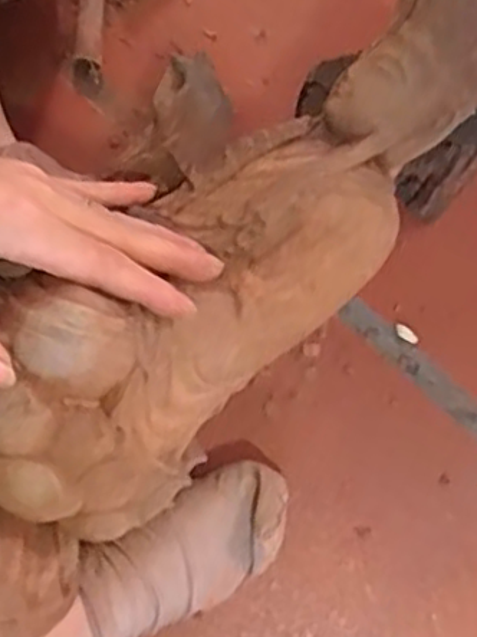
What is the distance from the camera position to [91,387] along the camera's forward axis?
14.06 inches

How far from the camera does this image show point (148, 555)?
498 mm

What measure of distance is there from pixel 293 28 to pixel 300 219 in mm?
261

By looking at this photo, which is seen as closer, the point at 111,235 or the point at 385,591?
the point at 111,235

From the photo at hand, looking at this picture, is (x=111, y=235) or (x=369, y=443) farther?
(x=369, y=443)

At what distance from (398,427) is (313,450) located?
0.058m

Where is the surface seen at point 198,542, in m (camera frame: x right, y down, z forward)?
(-0.024, 0.130, 0.513)

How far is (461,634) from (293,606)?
10.4cm

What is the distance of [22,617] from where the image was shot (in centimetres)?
40.6

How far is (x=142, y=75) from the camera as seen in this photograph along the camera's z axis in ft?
1.950

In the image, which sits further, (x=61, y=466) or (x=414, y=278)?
(x=414, y=278)

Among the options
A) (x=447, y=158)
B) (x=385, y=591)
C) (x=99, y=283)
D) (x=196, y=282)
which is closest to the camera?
(x=99, y=283)

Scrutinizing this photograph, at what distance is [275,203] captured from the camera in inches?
16.11

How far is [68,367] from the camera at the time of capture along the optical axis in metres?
0.346

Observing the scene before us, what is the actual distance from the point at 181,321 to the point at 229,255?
0.047 meters

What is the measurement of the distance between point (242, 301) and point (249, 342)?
2.0 centimetres

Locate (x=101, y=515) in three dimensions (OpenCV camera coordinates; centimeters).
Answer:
(-6.1, 8.7, 38.8)

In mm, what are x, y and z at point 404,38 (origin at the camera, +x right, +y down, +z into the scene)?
(81, -136, 409)

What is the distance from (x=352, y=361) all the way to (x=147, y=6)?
295 mm

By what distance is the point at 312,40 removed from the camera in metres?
0.605

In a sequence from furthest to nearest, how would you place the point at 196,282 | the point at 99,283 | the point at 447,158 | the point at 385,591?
1. the point at 385,591
2. the point at 447,158
3. the point at 196,282
4. the point at 99,283

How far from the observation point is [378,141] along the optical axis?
1.359 feet

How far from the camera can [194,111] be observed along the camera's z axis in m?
0.443
